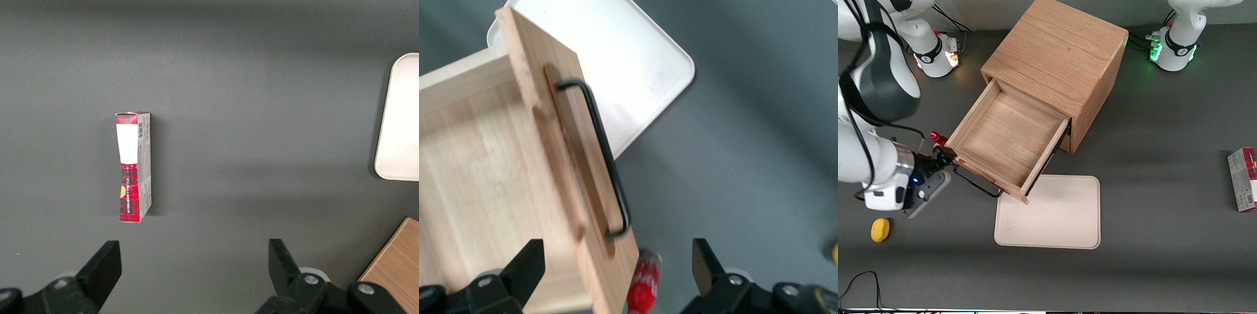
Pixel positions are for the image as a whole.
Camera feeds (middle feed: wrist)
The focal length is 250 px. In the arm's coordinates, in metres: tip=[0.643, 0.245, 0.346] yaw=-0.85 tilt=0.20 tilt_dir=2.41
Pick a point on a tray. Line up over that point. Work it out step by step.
Tray: pixel (616, 58)
Spot straight below the gripper: (663, 156)
Gap right in the picture: about -0.090 m
Gap up in the picture: about 0.191 m
Picture right, in the arm's axes = (cos(yaw), sin(yaw)) = (cos(-0.85), sin(-0.85)) = (0.660, -0.751)
Picture up, in the arm's axes = (-sin(yaw), cos(yaw)) = (0.751, 0.660)
Move = gap right * picture right + gap up * picture up = -0.090 * (0.660, -0.751) + 0.191 * (0.751, 0.660) = (0.084, 0.194) m
Goal = tip + move = (0.643, 0.245) + (0.084, 0.194) = (0.727, 0.439) m
Length of the move = sqrt(0.084^2 + 0.194^2) = 0.211 m
Lined up to begin with (within 0.02 m)? 0.211 >= 0.02, so no
